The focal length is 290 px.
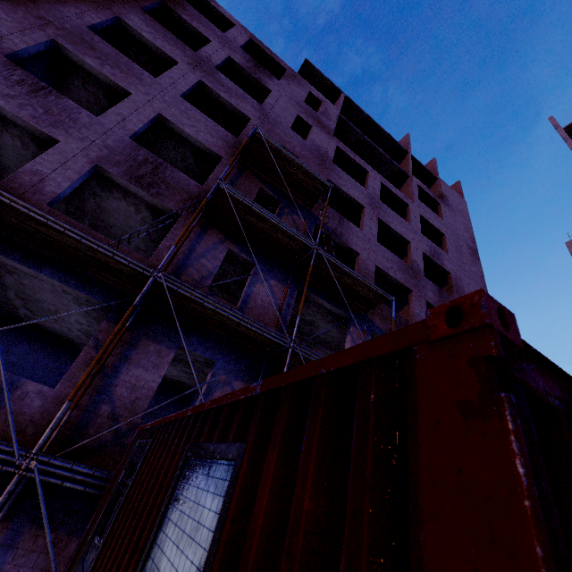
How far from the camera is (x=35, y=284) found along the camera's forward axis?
8859 millimetres

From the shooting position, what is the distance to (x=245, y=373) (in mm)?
8797

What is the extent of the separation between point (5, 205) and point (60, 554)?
23.3 feet

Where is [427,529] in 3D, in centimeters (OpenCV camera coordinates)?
(28, 48, 56)

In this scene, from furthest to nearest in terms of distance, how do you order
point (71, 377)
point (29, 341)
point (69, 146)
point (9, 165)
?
point (29, 341), point (9, 165), point (69, 146), point (71, 377)

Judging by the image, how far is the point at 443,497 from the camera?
1.86 feet

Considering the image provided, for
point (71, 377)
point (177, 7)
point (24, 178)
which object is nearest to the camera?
point (71, 377)

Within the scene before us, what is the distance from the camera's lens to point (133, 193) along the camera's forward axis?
10.4m

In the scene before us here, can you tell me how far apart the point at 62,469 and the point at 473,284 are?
2387cm

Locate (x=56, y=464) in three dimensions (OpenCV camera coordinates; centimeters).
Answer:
(-370, 288, 462)

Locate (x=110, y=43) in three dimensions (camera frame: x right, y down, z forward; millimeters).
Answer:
(-8515, -11765, 13867)

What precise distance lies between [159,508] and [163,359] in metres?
6.20

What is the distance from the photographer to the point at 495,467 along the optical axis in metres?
0.52

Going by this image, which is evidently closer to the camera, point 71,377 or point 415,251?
point 71,377

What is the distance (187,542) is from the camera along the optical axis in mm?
1421

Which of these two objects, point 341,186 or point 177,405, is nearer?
point 177,405

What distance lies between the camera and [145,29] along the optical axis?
43.7ft

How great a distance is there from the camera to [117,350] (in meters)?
7.26

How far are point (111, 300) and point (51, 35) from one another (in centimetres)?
1051

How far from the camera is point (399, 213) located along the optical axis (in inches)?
868

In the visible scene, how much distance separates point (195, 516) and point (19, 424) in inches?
266

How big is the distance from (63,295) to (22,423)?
4358 mm

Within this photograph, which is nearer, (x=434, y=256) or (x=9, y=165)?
(x=9, y=165)
